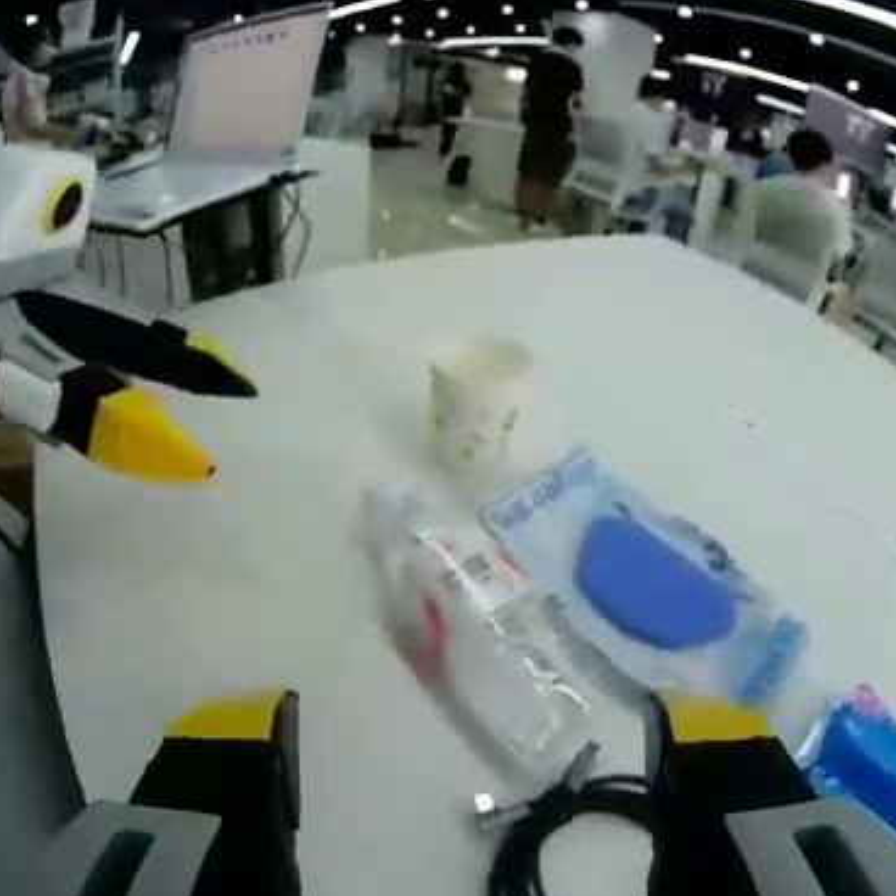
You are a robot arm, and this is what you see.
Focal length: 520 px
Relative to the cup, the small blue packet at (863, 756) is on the right in the image.
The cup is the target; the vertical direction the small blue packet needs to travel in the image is up.
